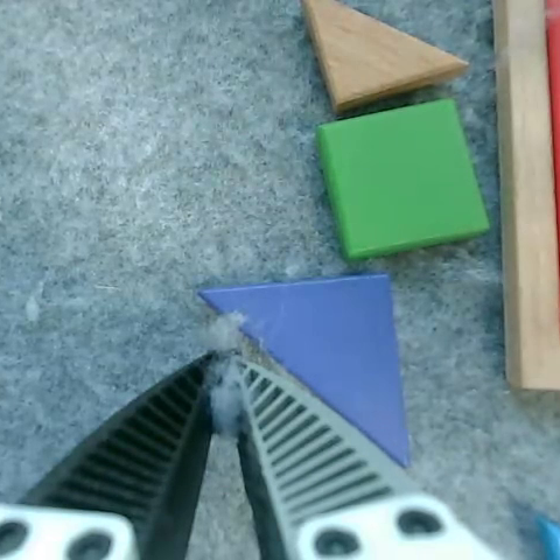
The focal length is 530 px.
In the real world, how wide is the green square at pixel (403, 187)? Probably around 35mm.
